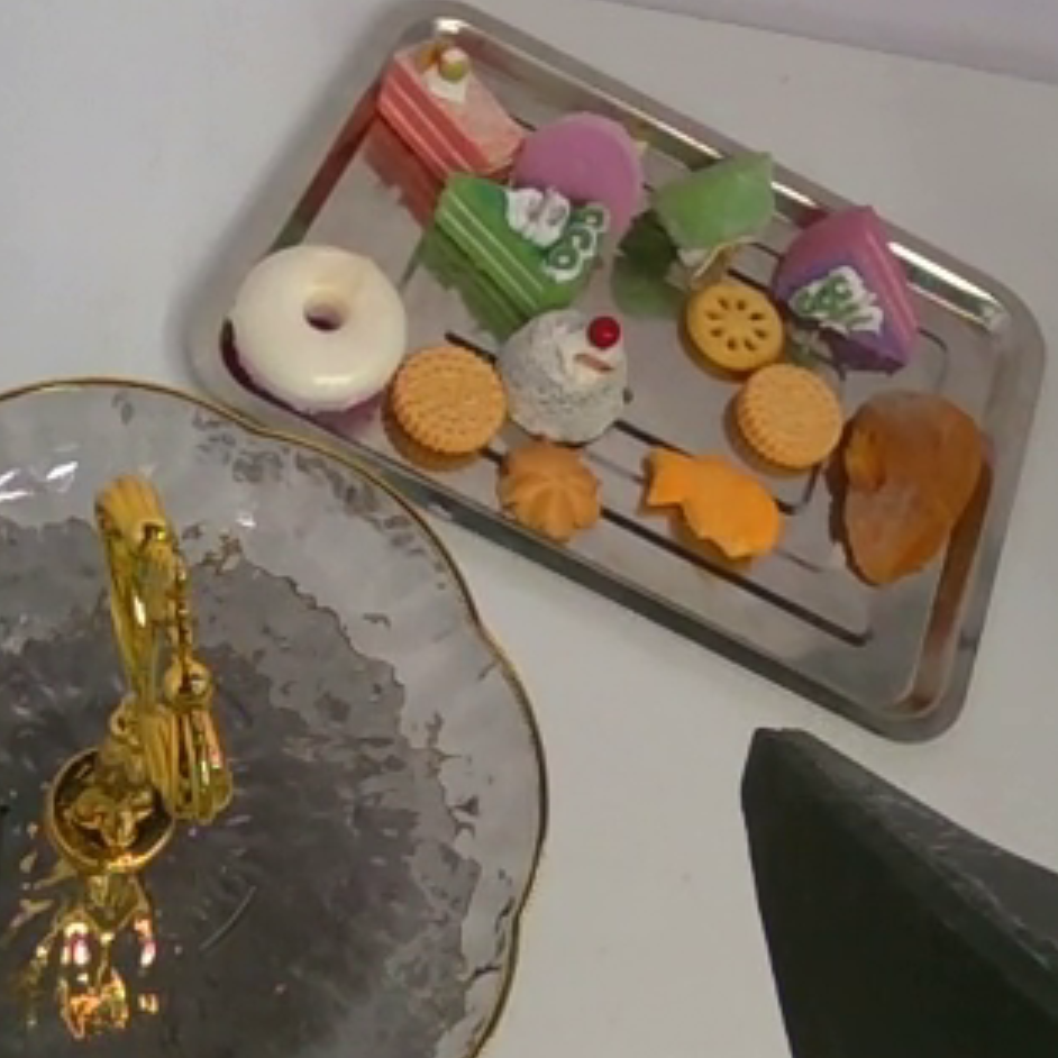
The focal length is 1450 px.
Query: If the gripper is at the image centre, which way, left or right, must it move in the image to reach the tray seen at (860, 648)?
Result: Right.
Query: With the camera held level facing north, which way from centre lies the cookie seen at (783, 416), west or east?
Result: East.
